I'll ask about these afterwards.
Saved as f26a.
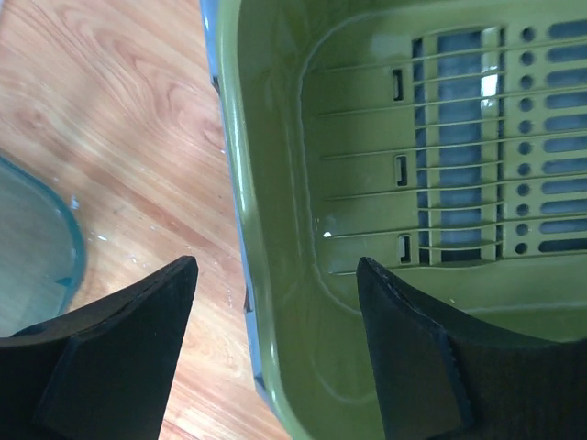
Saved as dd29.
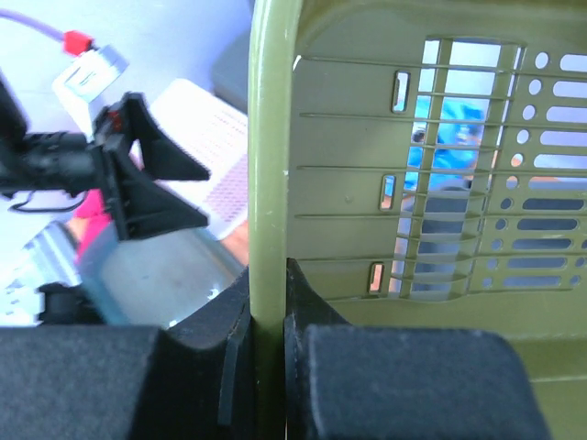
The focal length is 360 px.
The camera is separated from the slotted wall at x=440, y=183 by 21.5 centimetres.
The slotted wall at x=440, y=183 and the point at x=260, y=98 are 16.7 centimetres apart.
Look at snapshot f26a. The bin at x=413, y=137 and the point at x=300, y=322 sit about 16.2 centimetres from each other.
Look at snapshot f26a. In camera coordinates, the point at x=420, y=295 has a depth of 10.0 centimetres.
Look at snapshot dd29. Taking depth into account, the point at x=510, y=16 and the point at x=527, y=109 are 5.3 centimetres apart.
